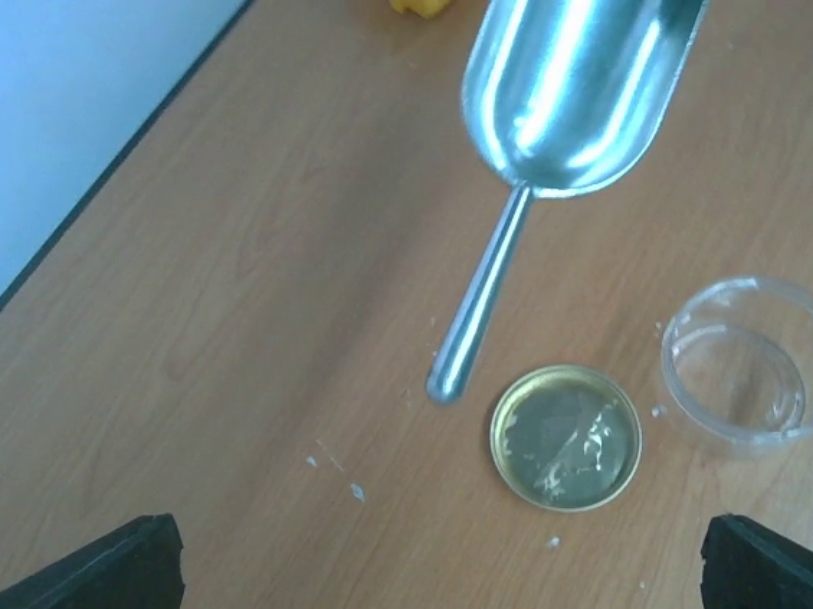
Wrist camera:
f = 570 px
[request] In the wrist-mounted camera's picture, how far above or below the tool's aim does the metal scoop appear?
[reply] Move 2.9 inches up.
[request] if the hand moves 20 inches straight ahead, does it still fall short of the gold metal lid
[reply] no
[request] Would the hand remain short of the metal scoop following a 2 inches forward move along its axis?
[reply] yes
[request] What lateral offset separates the gold metal lid from the gripper's fingertips?
[reply] About 2.9 inches to the right.
